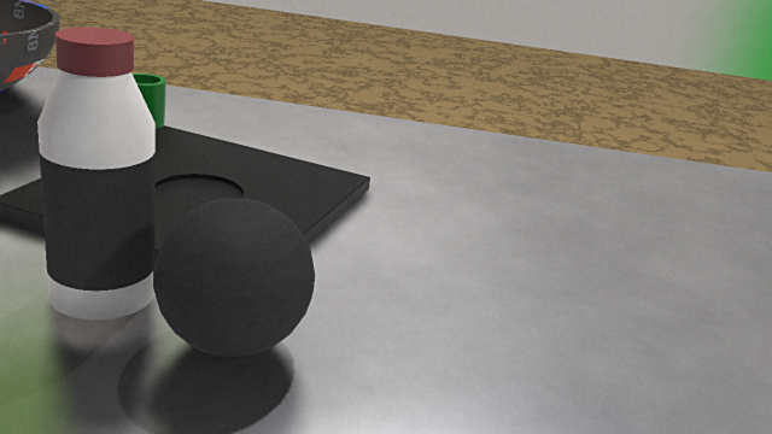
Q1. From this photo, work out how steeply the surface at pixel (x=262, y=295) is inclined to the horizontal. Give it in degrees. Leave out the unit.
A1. 76

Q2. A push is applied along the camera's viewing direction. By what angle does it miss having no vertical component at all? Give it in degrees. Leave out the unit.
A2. 24

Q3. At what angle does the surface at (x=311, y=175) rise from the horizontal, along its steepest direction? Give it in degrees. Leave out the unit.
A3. 0

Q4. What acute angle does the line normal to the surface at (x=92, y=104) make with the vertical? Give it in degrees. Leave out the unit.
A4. 66

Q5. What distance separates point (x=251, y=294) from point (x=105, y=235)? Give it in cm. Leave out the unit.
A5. 7.8

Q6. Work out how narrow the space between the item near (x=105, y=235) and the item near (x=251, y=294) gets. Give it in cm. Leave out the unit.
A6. 1.6

